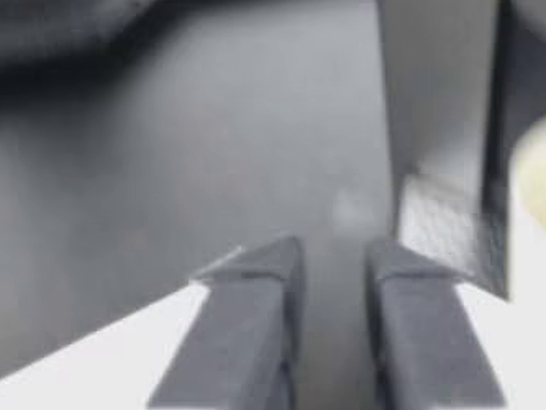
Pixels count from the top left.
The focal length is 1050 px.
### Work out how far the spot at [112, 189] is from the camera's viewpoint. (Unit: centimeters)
56.7 cm.

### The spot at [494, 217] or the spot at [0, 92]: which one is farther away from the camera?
The spot at [0, 92].

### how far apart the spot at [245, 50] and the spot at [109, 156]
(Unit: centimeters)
11.0 cm.

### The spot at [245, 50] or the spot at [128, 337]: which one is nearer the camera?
The spot at [128, 337].

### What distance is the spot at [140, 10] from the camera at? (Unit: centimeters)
62.2 cm.

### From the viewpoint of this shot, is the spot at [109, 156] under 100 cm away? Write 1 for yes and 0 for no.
1

